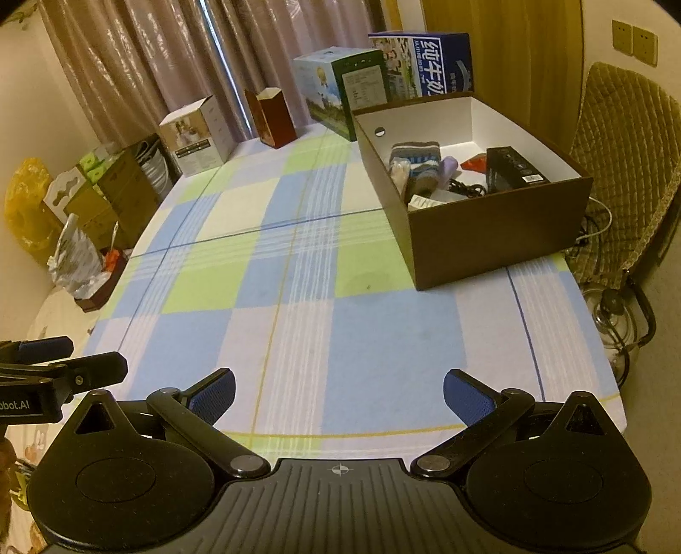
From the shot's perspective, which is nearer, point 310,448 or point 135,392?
point 310,448

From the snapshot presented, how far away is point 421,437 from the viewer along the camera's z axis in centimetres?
26.9

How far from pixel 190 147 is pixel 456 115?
0.66 meters

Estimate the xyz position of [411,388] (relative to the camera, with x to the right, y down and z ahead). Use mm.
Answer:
(72, 92, 303)

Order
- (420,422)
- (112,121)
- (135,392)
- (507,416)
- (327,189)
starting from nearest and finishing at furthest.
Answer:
(507,416) < (420,422) < (135,392) < (327,189) < (112,121)

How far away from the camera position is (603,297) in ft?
1.36

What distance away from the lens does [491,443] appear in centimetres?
6.2

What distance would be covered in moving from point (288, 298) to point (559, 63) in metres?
0.99

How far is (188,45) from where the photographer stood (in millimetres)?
1107

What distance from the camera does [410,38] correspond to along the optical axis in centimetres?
53.1

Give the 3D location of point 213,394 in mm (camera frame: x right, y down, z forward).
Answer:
(-44, 35, 101)

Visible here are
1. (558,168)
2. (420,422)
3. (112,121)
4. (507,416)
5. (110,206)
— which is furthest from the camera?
(112,121)

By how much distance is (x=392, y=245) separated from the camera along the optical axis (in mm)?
440

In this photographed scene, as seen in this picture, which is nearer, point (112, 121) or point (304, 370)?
point (304, 370)

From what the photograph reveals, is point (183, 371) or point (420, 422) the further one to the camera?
point (183, 371)

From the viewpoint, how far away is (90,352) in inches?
17.67

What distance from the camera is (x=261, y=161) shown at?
72.6 cm

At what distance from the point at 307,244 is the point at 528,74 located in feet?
2.66

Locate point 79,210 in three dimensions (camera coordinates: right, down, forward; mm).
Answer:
(-1136, -369, 1011)

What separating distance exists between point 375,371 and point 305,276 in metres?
0.18

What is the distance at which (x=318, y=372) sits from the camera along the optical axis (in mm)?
339

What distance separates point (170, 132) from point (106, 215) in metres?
0.69

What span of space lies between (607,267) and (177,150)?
47.89 inches
